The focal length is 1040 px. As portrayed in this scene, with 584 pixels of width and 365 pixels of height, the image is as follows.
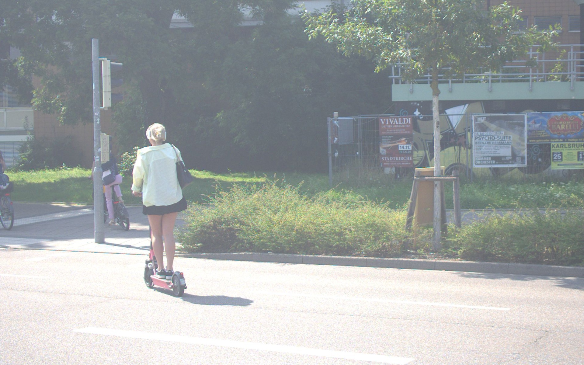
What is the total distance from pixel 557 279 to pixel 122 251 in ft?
23.7

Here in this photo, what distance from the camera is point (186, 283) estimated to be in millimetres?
11535

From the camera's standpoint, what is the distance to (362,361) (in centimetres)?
796

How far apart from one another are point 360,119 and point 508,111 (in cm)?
459

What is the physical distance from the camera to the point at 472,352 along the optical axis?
27.5ft

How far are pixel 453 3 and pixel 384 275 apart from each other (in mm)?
4204

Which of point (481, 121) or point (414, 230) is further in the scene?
point (481, 121)

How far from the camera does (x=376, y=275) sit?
1365 centimetres

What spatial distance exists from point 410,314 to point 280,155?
89.1 ft

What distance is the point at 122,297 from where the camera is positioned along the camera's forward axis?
1157cm

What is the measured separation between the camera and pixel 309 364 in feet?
25.8

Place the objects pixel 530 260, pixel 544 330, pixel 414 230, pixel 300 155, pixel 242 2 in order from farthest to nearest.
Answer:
1. pixel 300 155
2. pixel 242 2
3. pixel 414 230
4. pixel 530 260
5. pixel 544 330

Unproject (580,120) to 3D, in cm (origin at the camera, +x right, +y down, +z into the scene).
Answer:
(653, -130, 2344)

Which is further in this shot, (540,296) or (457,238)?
(457,238)

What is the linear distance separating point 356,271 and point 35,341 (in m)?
6.23

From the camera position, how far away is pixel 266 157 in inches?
1604

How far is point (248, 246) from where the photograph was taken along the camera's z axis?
52.2ft

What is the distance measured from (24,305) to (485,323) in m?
4.73

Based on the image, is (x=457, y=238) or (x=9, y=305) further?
(x=457, y=238)

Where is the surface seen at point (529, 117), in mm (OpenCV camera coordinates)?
(5420, -1374, 23567)

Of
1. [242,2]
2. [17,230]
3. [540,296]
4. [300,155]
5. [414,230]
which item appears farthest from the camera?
[300,155]

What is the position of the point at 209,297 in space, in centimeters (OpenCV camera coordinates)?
(-90, 132, 1164)

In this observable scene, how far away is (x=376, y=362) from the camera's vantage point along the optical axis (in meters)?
7.82
